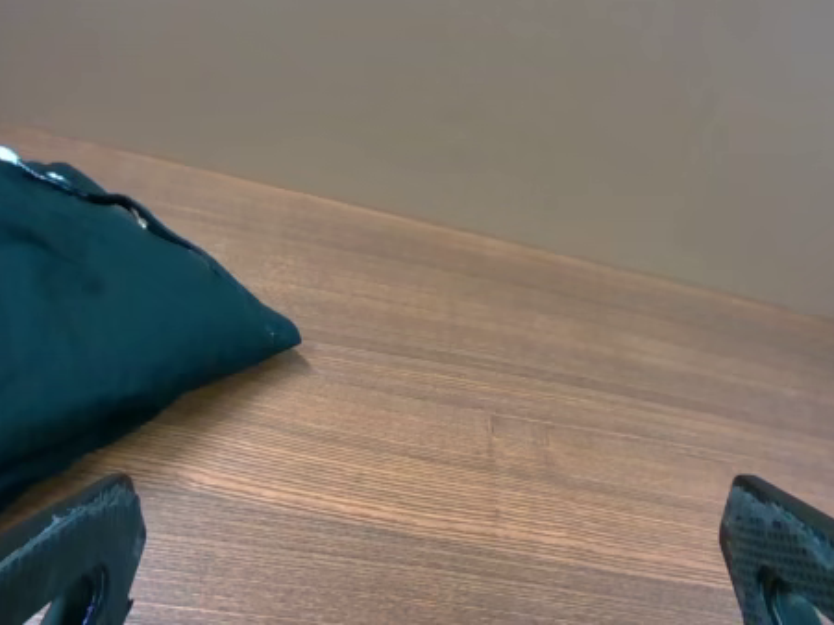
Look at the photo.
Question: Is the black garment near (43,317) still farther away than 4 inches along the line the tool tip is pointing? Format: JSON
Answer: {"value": true}

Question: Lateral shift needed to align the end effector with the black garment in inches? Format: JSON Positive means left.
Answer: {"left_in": 7}

